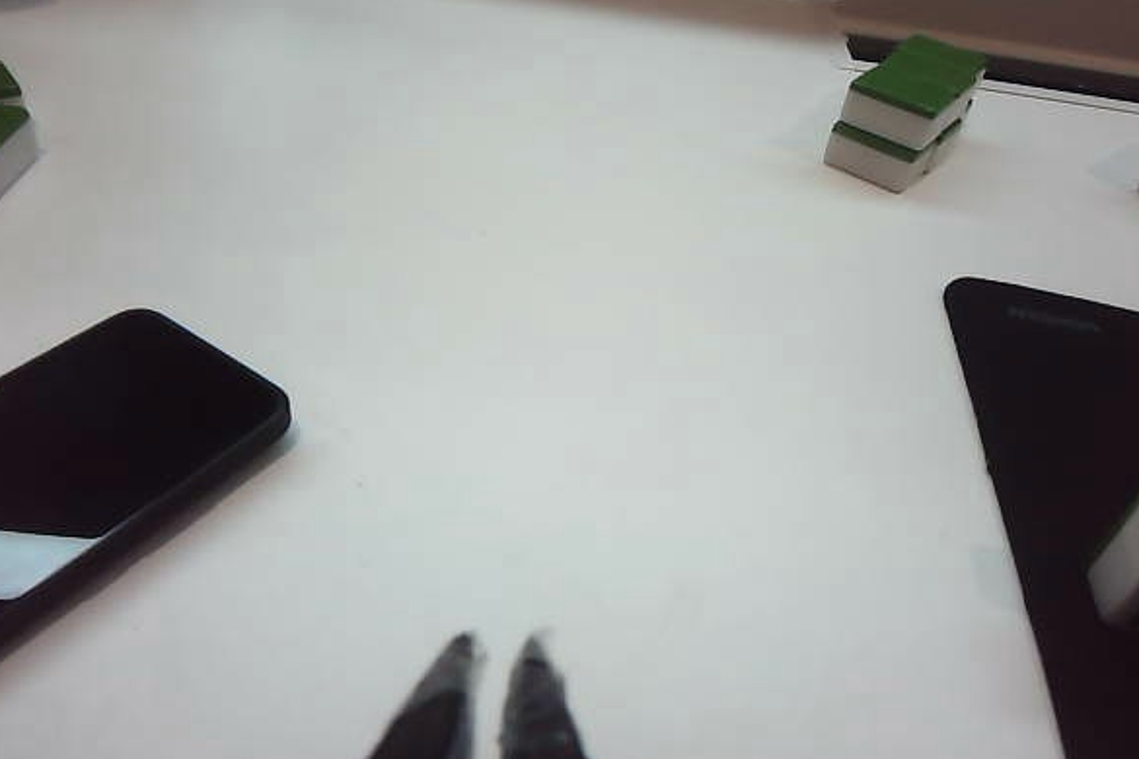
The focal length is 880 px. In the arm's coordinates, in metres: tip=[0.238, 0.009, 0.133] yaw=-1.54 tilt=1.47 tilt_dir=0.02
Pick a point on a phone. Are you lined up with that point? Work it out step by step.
Phone: pixel (80, 466)
Spot straight below the gripper: below the image
Offset right in the image ≈ -0.117 m
Offset up in the image ≈ 0.116 m
Image right, in the arm's axes = (cos(yaw), sin(yaw)) = (cos(-1.54), sin(-1.54)) = (0.031, -1.000)
Image up, in the arm's axes = (-sin(yaw), cos(yaw)) = (1.000, 0.031)
Move = offset right × image right + offset up × image up = -0.117 × (0.031, -1.000) + 0.116 × (1.000, 0.031) = (0.112, 0.121) m
New position = tip + move = (0.238, 0.009) + (0.112, 0.121) = (0.350, 0.130) m
Distance to move = √(0.112² + 0.121²) = 0.165 m
Lined up (within 0.02 m)? 0.165 ≥ 0.02, so no
